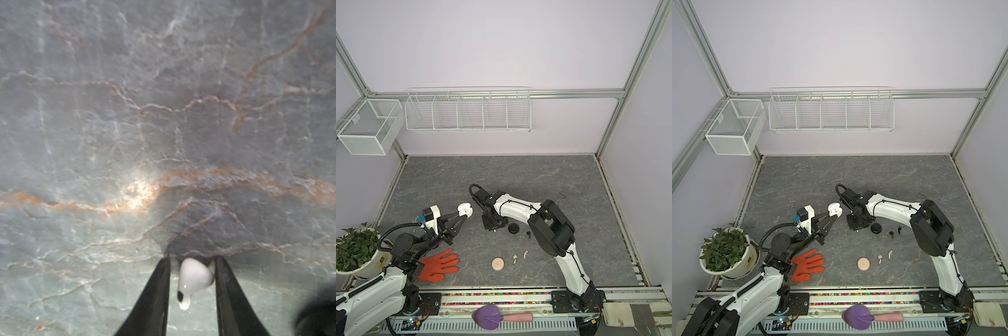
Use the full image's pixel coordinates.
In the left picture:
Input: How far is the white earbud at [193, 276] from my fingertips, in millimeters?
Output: 4 mm.
